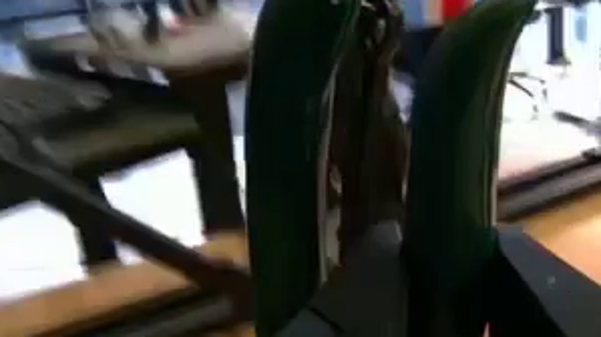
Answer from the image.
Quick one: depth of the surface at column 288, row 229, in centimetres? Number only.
10.5
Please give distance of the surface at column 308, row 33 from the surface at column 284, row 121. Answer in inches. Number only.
0.5
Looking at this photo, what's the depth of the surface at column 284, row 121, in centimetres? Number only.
10.1
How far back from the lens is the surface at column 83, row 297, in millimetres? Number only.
612
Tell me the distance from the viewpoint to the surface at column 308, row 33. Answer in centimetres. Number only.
9.9
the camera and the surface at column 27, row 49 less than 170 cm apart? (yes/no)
Yes.
